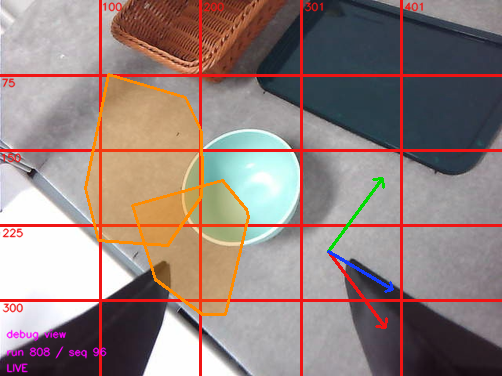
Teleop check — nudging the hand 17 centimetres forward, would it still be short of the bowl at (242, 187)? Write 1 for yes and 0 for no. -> 1
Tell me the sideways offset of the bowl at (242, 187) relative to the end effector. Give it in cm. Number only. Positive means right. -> -1.6
